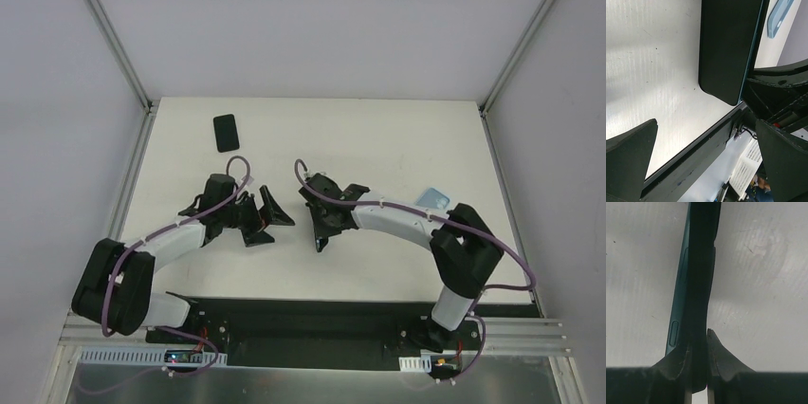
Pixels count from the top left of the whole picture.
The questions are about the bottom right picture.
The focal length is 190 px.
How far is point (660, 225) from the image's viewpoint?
0.16 m

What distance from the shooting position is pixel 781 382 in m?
0.03

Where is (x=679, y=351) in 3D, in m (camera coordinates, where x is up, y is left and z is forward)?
(-0.025, 0.014, 0.098)

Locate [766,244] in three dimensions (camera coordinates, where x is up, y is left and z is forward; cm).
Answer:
(4.7, -4.9, 15.9)

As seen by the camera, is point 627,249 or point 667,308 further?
point 667,308

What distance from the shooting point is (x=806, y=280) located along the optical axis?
17.0cm

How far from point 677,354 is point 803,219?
0.14 meters

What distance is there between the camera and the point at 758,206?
149 mm

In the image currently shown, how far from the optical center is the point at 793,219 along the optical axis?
0.497 ft

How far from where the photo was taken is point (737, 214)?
0.496ft

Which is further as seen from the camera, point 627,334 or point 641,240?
point 627,334

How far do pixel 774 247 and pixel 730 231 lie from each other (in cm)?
3.8

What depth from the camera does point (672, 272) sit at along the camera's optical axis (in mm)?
171

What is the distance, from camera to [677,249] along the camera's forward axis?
163mm

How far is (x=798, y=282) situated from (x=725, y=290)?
0.06 metres

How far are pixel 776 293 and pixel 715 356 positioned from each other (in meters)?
0.11

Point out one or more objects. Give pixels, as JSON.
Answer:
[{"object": "teal case", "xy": [694, 264]}]

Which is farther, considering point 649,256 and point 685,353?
point 649,256
